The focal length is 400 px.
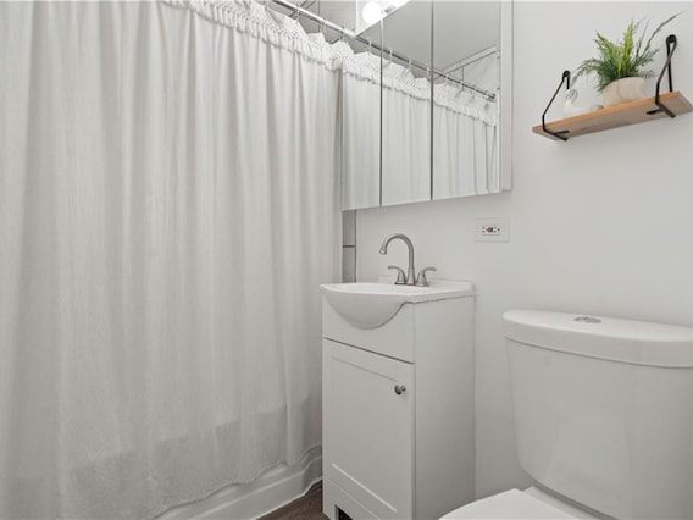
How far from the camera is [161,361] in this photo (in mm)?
1376

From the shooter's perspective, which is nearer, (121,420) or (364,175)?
(121,420)

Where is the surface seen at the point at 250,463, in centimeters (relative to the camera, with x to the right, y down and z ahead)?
(-37, 78, 156)

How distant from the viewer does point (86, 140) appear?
1.22m

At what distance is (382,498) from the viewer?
1.33m

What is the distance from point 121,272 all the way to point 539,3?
1.57 meters

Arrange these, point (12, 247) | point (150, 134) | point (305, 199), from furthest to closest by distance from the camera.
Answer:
point (305, 199) → point (150, 134) → point (12, 247)

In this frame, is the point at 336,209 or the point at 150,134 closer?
the point at 150,134

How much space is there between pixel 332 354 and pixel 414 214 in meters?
0.65

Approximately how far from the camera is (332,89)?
1.88 meters

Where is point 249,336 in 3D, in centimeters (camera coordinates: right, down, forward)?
(-38, 30, 158)

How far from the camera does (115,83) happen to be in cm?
127

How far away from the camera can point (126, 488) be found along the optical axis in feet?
4.27

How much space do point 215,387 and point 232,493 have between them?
0.43m

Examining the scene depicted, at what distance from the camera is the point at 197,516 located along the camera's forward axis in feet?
4.79

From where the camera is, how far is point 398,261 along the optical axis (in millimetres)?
1747

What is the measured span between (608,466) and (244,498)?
1.27 m

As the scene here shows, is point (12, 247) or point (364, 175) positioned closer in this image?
point (12, 247)

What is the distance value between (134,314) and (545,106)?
1.46 m

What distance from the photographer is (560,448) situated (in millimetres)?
978

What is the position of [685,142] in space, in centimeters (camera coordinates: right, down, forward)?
(84, -29, 100)

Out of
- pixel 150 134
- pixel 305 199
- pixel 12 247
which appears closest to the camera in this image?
pixel 12 247

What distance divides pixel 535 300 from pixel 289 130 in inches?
45.7
